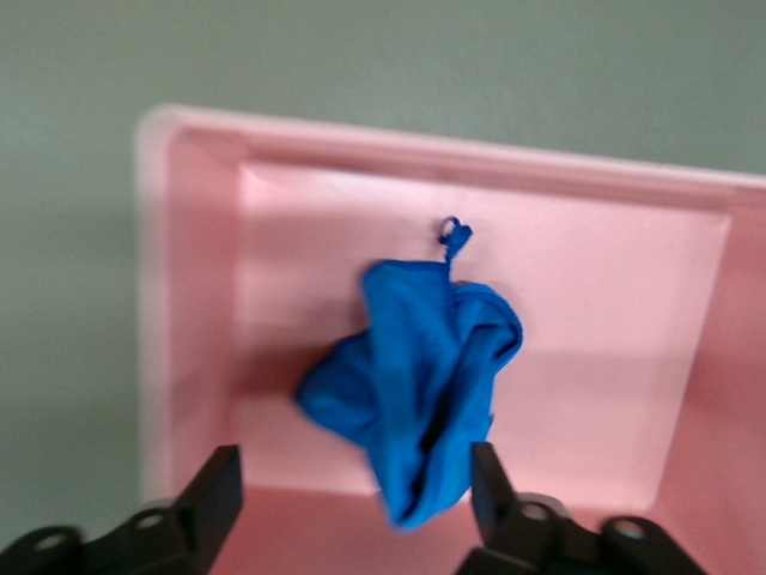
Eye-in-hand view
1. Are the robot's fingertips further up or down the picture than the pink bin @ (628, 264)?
The robot's fingertips are further down in the picture.
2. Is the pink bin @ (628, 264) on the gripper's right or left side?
Pretty sure it's right.
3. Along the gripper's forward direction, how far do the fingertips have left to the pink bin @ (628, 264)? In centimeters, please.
Still 13 centimeters.
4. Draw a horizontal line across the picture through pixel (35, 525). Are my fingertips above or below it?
In the picture, the fingertips are above pixel (35, 525).
